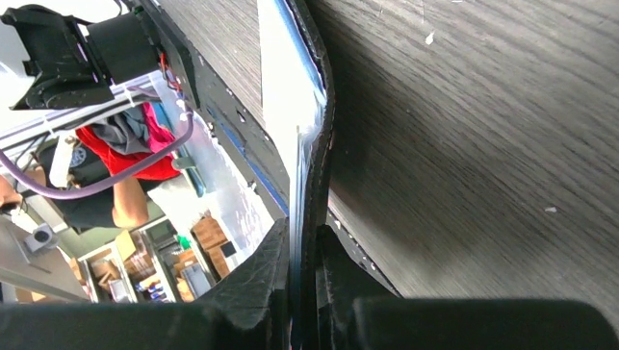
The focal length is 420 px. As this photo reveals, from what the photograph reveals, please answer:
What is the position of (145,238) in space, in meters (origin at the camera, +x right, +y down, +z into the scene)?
(-1.539, 0.603, 3.909)

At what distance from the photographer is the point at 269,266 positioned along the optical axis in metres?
0.098

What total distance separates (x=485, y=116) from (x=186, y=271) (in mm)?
3896

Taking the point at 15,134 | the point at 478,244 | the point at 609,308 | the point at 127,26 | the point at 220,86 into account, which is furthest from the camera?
the point at 15,134

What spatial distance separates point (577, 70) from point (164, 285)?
4077mm

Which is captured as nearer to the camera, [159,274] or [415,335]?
[415,335]

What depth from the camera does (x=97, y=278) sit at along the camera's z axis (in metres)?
3.842

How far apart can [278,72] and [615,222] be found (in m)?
0.133

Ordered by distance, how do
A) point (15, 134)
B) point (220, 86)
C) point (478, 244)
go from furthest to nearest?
point (15, 134) > point (220, 86) > point (478, 244)

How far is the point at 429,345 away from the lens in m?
0.032

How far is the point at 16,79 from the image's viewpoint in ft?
1.140

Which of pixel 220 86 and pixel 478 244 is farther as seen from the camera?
pixel 220 86

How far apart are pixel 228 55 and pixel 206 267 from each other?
11.361 ft

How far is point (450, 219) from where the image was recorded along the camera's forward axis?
0.429ft

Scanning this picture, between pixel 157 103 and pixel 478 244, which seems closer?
pixel 478 244

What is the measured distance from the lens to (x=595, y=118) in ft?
0.246

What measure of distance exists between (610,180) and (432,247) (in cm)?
7.7

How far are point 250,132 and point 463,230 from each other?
0.209m

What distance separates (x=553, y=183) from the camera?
0.090m

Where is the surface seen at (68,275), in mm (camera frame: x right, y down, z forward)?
(-565, 236, 970)

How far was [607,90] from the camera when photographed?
7.1 centimetres

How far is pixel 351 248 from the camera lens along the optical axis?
0.226 metres

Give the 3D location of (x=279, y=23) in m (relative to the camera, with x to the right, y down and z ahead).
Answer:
(-0.011, -0.057, 0.157)
